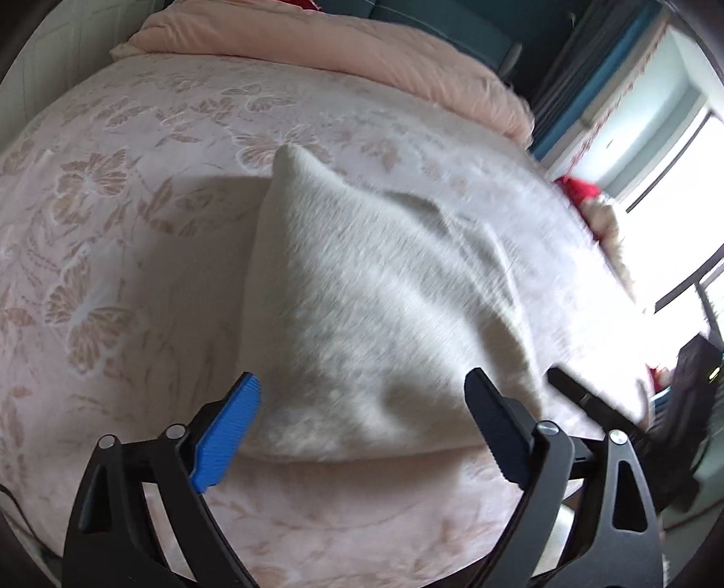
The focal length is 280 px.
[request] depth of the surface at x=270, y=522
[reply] Looks like 125 mm.
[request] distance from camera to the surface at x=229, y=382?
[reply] That's 165 mm.
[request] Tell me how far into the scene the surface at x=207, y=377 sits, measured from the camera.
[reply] Close to 161 mm.
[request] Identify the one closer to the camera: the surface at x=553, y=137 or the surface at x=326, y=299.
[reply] Looks like the surface at x=326, y=299.
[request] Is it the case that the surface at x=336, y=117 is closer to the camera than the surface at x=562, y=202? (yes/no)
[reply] yes
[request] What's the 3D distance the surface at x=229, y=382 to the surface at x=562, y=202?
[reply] Around 1215 mm, point to point.
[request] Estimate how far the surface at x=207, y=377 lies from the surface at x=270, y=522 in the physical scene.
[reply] About 105 mm, straight-line.
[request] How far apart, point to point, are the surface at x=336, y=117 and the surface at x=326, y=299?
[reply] Roughly 451 mm in a straight line.
